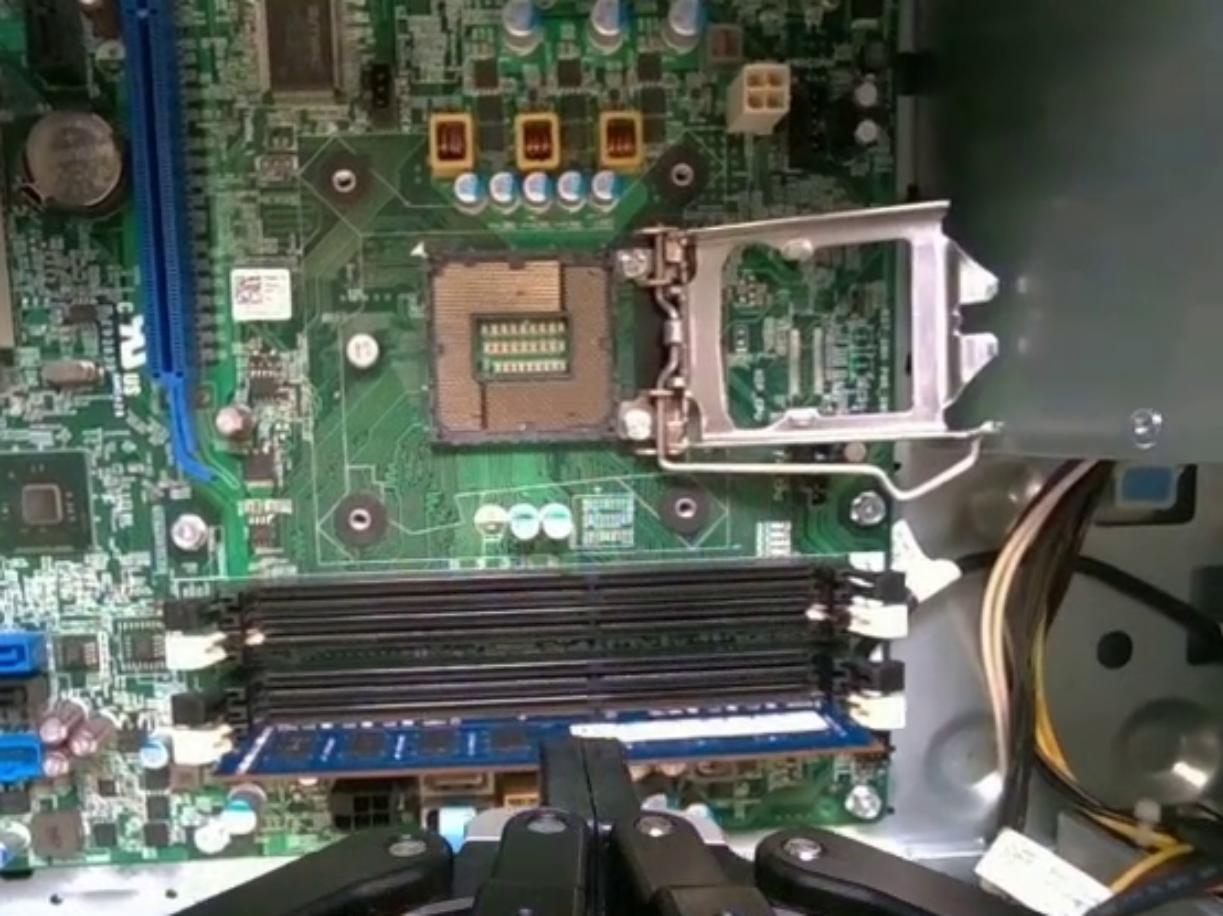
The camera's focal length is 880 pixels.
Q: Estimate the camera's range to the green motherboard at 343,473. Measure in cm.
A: 19.8 cm.
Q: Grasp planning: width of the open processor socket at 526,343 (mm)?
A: 39 mm.
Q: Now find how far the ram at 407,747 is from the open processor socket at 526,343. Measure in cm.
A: 9.1 cm.
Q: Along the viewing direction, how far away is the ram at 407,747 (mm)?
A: 182 mm.
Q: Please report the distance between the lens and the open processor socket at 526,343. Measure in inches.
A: 7.7 in.
